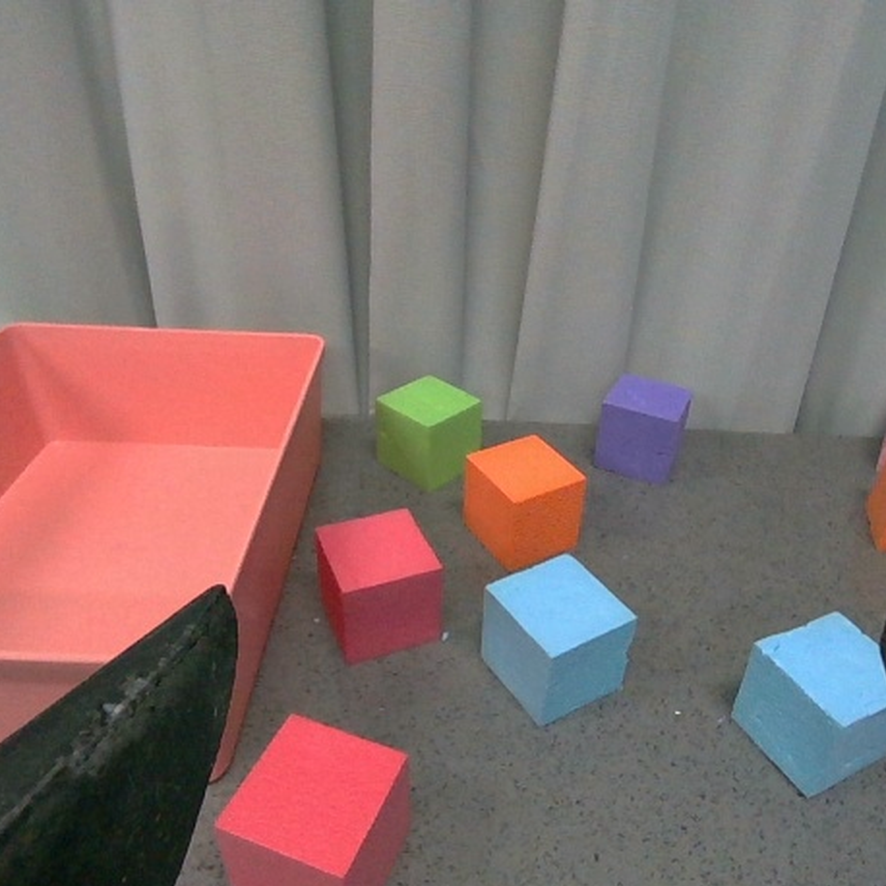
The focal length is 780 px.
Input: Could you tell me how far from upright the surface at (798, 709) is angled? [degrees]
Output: 2
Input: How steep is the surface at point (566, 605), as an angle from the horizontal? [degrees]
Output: 1
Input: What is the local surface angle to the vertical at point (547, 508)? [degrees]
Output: 0
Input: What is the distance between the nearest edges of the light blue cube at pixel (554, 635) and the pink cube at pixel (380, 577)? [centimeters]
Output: 2.7
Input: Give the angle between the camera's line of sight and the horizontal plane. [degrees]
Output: 31
